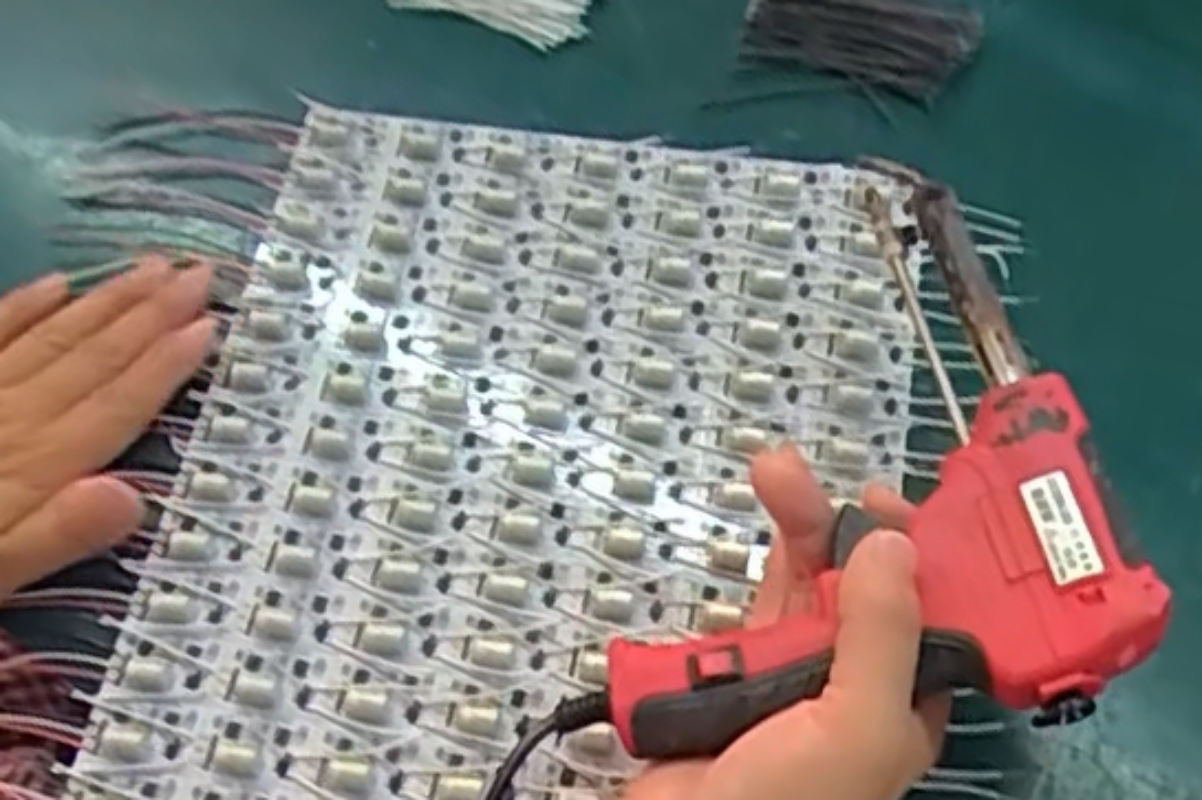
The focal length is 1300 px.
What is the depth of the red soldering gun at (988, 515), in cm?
37.2
